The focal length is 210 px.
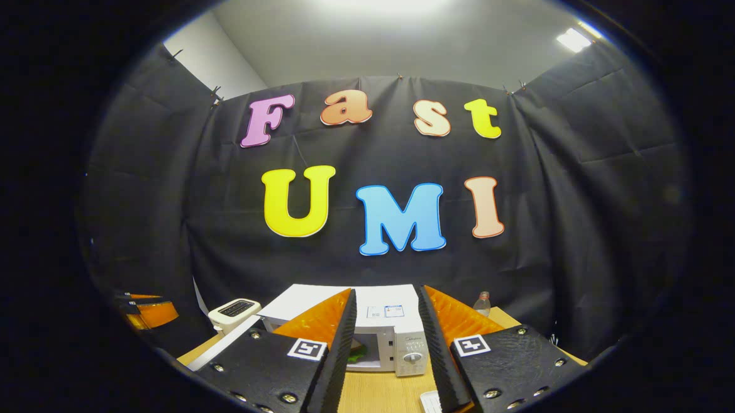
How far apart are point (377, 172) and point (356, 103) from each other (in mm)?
385

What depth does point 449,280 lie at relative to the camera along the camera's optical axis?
719mm

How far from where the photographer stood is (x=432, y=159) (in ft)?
2.567

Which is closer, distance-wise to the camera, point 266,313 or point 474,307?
point 266,313

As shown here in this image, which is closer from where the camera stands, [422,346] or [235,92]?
[422,346]

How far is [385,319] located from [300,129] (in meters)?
0.842

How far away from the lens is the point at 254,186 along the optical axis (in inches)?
28.81

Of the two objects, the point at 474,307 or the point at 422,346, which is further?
the point at 474,307

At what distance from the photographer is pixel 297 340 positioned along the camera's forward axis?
6.7 cm

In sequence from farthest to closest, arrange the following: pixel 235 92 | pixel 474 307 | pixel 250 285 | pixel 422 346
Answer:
pixel 235 92, pixel 250 285, pixel 474 307, pixel 422 346

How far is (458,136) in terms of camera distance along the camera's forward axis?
79.4 centimetres

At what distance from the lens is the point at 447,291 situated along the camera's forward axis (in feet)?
2.326

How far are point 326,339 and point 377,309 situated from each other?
1.416ft

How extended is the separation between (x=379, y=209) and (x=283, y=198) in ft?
1.227

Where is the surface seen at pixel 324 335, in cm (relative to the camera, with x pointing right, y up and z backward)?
(-2.4, -7.4, -8.1)

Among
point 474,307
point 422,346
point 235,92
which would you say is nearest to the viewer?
point 422,346

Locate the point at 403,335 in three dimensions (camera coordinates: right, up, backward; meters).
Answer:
(0.067, -0.302, -0.326)

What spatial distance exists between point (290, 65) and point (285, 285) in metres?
2.212

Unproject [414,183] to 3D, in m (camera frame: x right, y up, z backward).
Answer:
(0.185, 0.101, -0.771)

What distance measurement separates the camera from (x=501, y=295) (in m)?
0.676

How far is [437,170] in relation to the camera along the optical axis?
2.559ft

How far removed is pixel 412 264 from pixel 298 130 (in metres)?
0.784

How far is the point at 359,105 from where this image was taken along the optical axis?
787 mm
